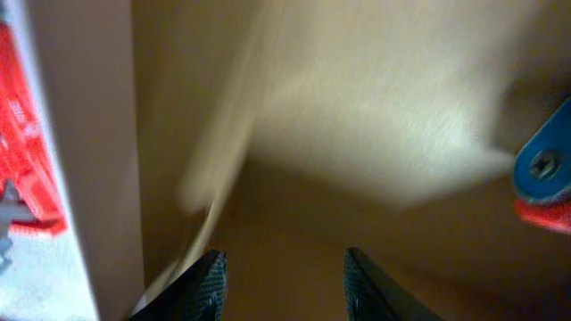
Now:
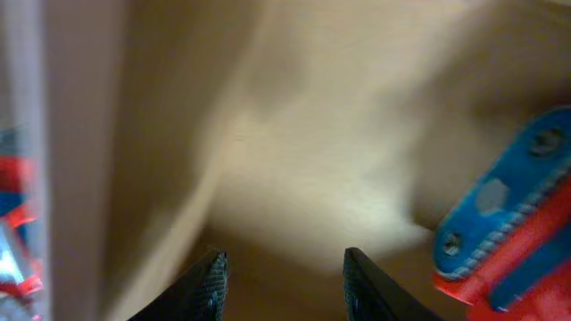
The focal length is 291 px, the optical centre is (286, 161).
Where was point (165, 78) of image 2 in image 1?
out of view
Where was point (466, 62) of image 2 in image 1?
out of view
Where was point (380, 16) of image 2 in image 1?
out of view
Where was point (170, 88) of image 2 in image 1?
out of view
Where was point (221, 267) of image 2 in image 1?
on the gripper
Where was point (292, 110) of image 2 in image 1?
out of view
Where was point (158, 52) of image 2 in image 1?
out of view
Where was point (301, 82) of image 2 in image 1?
out of view
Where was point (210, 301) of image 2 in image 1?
on the gripper
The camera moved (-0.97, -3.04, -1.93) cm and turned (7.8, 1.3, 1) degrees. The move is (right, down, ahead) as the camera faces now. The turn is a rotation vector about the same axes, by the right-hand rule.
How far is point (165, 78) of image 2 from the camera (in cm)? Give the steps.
Same point in image 1: out of view, so can't triangulate
Estimated depth ~ 13.5 cm
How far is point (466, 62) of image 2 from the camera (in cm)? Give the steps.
Same point in image 1: out of view, so can't triangulate
Estimated depth ~ 11.2 cm
